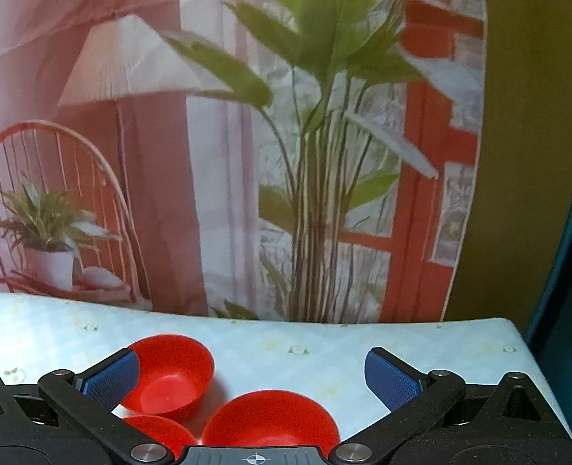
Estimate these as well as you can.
- sensor-to-spot at 206,17 distance (inches): 15.3
- viewer distance to the spot at 9,62 (inches): 16.5
- range the spot at 206,17 to the spot at 289,223 (inches): 12.2
